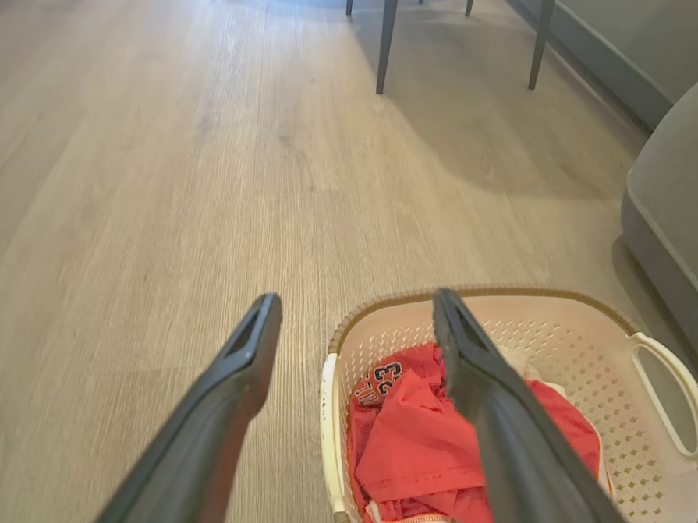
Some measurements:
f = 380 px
Input: The spot at pixel 579,510 and the spot at pixel 327,185: distance (meters)?
Output: approx. 0.661 meters
Input: Which is nearer in depth, the spot at pixel 436,86 or the spot at pixel 535,289?
Output: the spot at pixel 535,289
Input: Quick sanity check: the spot at pixel 327,185 more than 1 meter out from the camera?
Output: no
Input: camera to the spot at pixel 527,119 distance pls
I need it in meters.
Output: approx. 0.819 meters
Input: Judging by depth only, is the spot at pixel 450,210 nearer to the viewer than the spot at pixel 579,510?
Output: no
Input: how far away is the spot at pixel 74,407 from the camera in this shot
I need it in meters.
Output: approx. 0.454 meters
